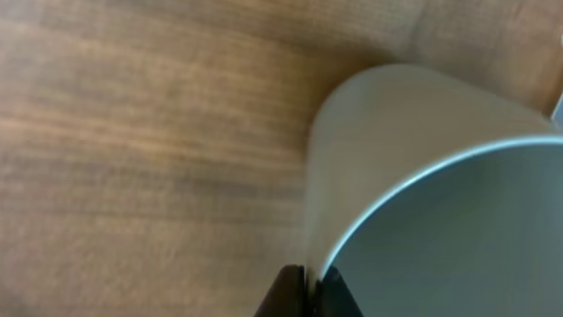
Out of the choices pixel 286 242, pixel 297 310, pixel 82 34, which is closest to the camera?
pixel 297 310

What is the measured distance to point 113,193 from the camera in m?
0.16

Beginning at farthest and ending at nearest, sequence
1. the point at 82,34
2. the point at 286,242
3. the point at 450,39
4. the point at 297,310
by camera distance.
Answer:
the point at 286,242 > the point at 450,39 > the point at 82,34 > the point at 297,310

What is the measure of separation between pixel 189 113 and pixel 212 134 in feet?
0.04

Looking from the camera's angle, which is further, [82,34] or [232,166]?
[232,166]

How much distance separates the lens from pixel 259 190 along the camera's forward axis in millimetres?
173

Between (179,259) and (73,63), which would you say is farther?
(179,259)

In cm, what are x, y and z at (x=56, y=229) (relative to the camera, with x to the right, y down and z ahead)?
(-7.4, 2.3, 16.1)

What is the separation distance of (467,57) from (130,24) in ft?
0.40

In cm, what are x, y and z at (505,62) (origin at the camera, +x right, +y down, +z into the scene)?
(8.9, -3.8, 17.6)

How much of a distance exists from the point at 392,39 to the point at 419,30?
1.1 centimetres

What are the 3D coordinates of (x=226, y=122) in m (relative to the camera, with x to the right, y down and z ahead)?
(-0.018, -0.013, 0.159)

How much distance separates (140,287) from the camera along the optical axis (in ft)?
0.59

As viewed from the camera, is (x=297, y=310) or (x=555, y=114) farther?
(x=555, y=114)

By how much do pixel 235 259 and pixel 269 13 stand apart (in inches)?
3.69

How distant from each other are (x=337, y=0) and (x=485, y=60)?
0.07m

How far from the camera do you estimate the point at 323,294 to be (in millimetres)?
80

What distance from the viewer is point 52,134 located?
147 mm

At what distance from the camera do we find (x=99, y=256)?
0.17m

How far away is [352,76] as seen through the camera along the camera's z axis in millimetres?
163

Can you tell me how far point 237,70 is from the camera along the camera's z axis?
0.499 ft

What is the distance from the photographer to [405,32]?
160 mm

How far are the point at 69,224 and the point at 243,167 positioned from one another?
0.198 ft
